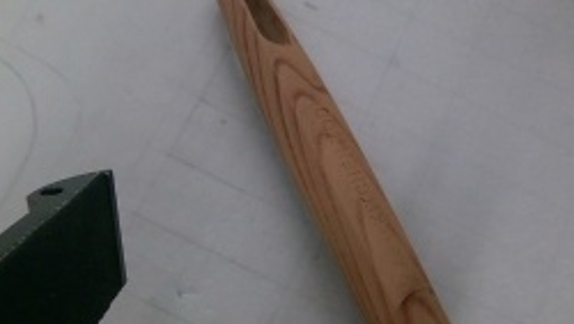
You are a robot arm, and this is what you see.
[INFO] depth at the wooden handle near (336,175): 0.129 meters
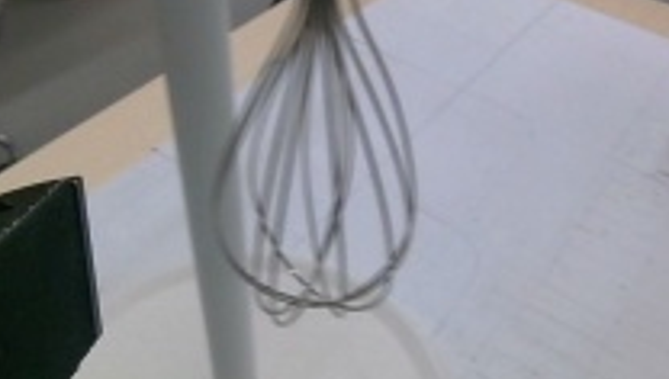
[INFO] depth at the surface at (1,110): 1.539 meters
